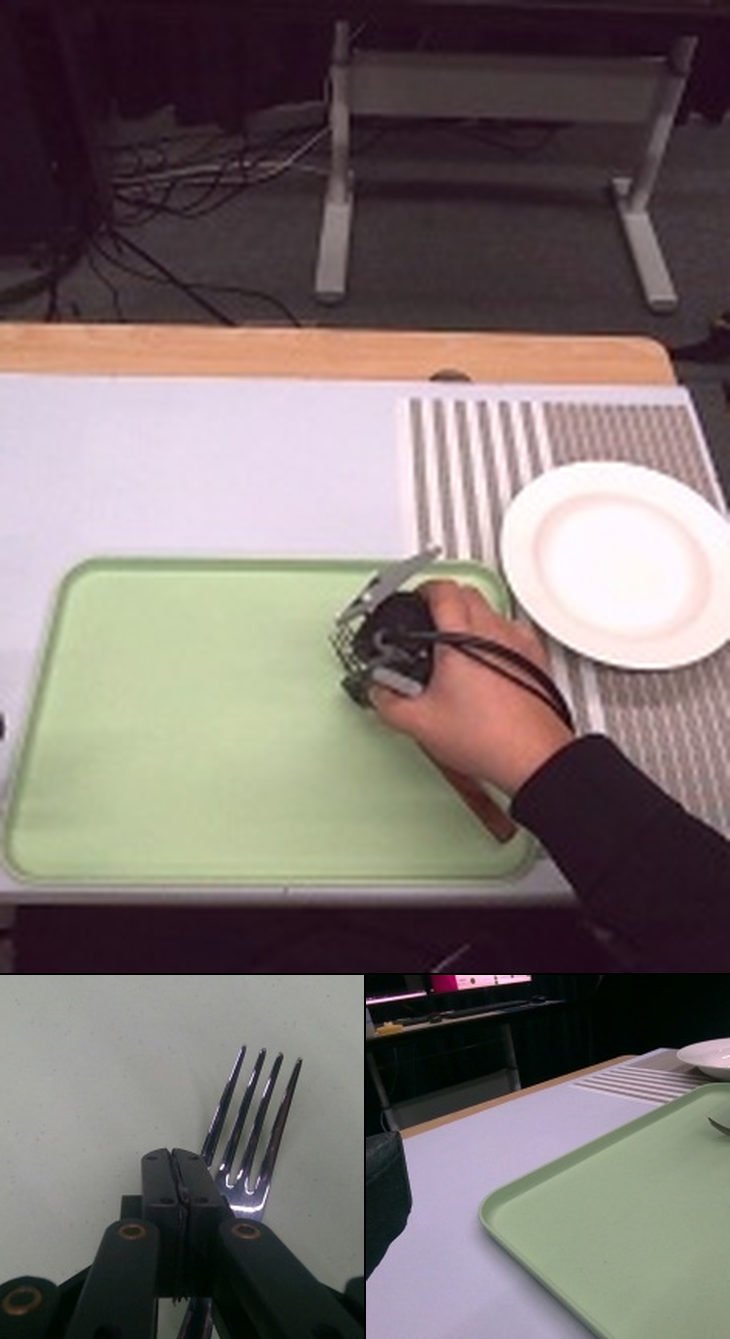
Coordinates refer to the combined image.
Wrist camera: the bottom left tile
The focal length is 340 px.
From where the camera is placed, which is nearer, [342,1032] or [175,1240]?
[175,1240]

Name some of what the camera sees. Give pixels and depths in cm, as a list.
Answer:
- shiny metal fork [248, 1204]: 11.5 cm

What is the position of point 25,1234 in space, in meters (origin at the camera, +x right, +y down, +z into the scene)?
(-0.053, 0.026, 0.109)

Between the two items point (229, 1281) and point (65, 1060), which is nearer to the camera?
point (229, 1281)

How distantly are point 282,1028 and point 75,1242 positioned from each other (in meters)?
0.108

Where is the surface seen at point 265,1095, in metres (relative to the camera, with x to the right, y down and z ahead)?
(0.029, -0.022, 0.125)

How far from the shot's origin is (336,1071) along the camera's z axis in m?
0.128

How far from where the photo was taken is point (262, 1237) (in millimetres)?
70

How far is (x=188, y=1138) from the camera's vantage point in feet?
0.394

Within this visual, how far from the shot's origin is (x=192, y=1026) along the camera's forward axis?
0.426 ft

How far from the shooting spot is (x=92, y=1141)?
118 millimetres

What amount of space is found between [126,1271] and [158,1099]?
7.7 centimetres

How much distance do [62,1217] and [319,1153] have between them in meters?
0.090

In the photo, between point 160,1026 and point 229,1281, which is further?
point 160,1026

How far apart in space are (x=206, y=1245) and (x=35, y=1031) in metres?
0.107

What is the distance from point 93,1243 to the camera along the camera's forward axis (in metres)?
0.110

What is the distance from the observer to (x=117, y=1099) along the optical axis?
122 mm

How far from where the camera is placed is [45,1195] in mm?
112
